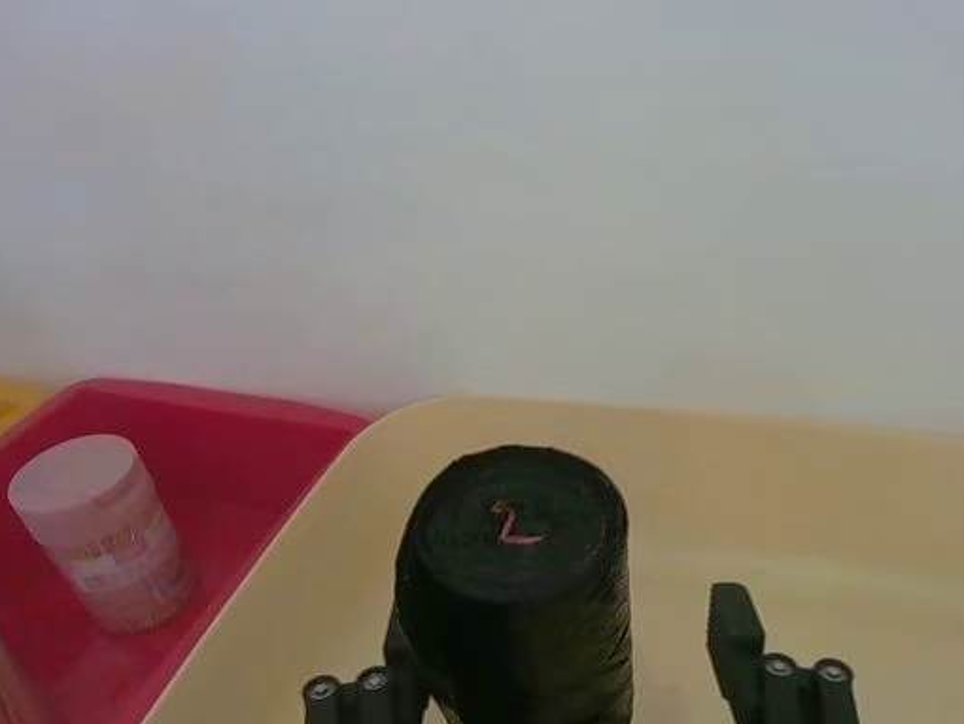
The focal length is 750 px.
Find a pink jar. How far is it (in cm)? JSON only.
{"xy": [87, 501], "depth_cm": 29.0}
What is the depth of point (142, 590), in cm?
32.4
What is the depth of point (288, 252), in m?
0.33
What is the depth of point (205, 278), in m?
0.34
